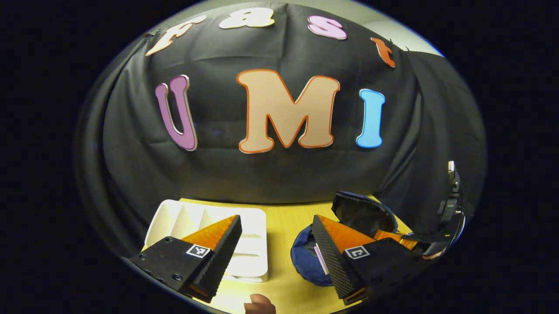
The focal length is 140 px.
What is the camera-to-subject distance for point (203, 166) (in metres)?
0.447

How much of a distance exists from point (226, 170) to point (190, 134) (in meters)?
0.188

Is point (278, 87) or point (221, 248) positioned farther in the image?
point (278, 87)

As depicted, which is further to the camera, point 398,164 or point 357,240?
point 398,164

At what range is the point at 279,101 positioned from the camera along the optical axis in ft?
1.212

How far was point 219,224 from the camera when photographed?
0.109 meters

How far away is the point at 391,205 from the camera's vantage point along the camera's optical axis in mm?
565

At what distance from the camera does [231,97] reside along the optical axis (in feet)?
1.183

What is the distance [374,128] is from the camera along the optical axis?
1.455ft

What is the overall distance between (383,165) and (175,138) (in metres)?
0.886

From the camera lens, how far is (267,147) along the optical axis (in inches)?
16.92

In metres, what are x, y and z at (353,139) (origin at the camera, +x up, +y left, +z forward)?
(0.083, -0.275, 0.458)

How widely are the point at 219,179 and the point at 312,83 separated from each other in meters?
0.485

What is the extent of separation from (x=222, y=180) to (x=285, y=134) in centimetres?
29.3

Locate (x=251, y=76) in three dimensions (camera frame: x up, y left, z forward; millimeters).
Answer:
(280, 81, 337)

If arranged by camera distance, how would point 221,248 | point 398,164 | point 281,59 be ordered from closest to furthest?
point 221,248, point 281,59, point 398,164

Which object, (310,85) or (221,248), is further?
(310,85)

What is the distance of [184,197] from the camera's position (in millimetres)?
520

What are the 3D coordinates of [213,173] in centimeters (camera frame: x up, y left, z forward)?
(-5.6, 23.3, 46.0)

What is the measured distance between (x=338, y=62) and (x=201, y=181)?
2.365 feet

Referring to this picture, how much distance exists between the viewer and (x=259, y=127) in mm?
395

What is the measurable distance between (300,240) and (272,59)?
66.7cm

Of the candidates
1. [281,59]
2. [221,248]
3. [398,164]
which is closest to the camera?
[221,248]
